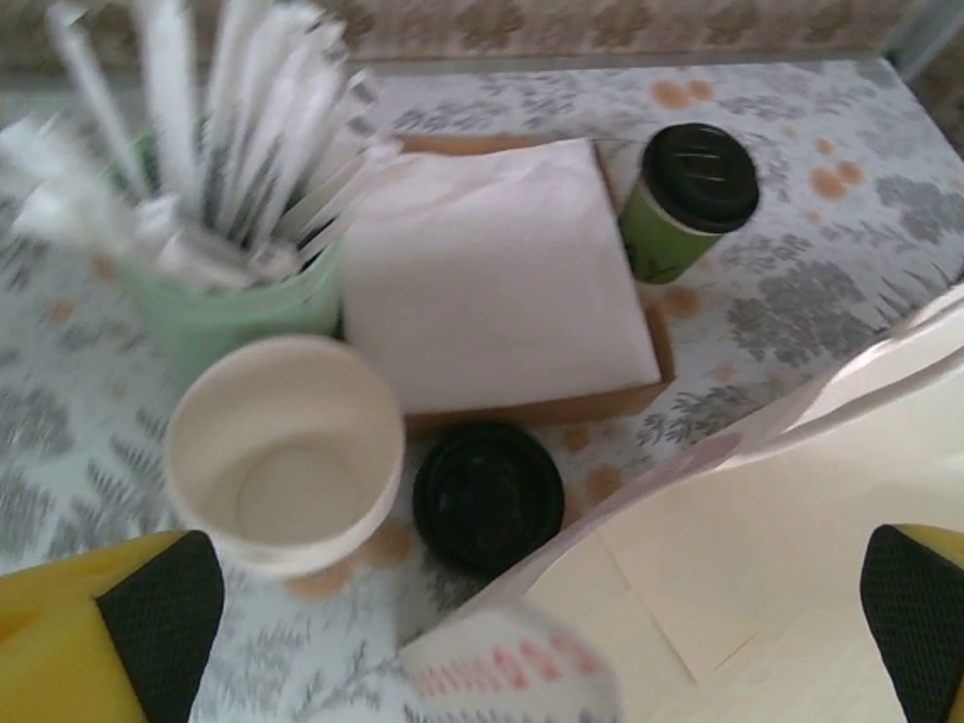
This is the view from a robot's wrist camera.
Query: In this wrist camera shot, should the round black lid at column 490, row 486 be moved to the right or to the left to line up with the gripper?
Result: Right.
Query: is the robot's hand on the left or right of the cardboard box at column 632, row 400 in this shot?
Result: Left.
Query: Would moving the gripper ahead by 18 inches leave its fingertips short of the cardboard box at column 632, row 400?
Result: No.
